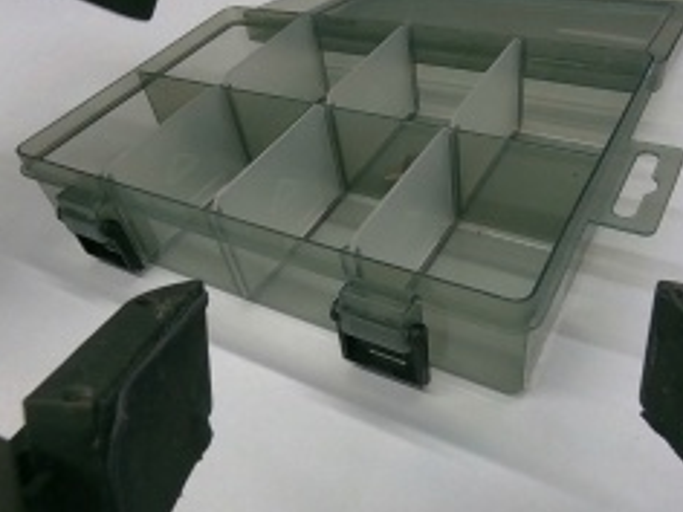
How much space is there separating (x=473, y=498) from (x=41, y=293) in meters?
0.174

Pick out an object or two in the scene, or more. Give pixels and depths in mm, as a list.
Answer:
- box [368, 151]: 231 mm

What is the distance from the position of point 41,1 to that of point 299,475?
45.2 cm

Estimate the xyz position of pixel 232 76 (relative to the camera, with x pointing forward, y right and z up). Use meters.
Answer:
(0.253, -0.042, 0.071)

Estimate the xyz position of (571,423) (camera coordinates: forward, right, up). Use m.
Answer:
(0.165, 0.062, -0.045)

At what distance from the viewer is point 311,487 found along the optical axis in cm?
16.4

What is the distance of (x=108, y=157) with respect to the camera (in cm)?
26.4

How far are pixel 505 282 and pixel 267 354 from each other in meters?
0.080

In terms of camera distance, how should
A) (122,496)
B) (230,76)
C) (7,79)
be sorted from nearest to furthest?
(122,496), (230,76), (7,79)

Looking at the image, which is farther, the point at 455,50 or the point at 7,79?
the point at 7,79

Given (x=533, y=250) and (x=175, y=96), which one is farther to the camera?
(x=175, y=96)

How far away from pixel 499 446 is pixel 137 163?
0.153 metres

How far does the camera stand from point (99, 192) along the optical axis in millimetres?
214

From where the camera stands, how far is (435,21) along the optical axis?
1.144 ft

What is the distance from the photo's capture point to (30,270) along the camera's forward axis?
251 millimetres

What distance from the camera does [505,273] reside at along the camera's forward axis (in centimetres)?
20.6

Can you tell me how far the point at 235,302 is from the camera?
21.9cm

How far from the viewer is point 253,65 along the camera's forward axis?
0.855 feet
